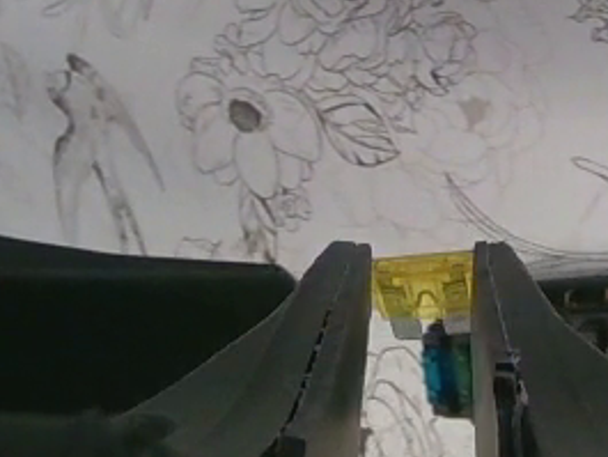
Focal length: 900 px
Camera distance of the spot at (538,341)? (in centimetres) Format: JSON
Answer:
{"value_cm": 9.9}
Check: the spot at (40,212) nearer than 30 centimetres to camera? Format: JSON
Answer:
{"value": false}
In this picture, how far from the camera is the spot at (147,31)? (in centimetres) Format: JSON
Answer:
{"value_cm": 47.0}
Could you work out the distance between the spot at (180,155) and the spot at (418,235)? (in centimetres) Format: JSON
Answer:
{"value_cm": 15.4}
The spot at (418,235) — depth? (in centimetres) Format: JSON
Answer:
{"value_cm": 35.9}
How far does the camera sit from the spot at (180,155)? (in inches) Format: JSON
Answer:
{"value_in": 18.2}
